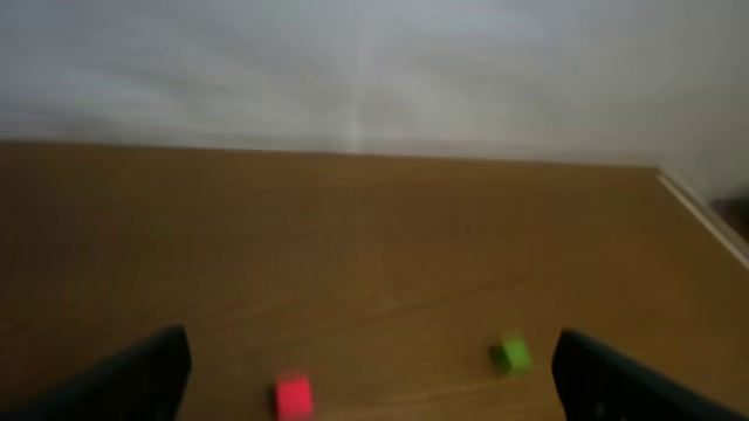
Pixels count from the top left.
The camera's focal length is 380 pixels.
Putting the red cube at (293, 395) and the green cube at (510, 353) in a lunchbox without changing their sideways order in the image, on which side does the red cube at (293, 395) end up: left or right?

left

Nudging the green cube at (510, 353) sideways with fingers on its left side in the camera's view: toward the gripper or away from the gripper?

away from the gripper

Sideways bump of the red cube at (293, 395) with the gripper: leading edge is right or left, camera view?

left

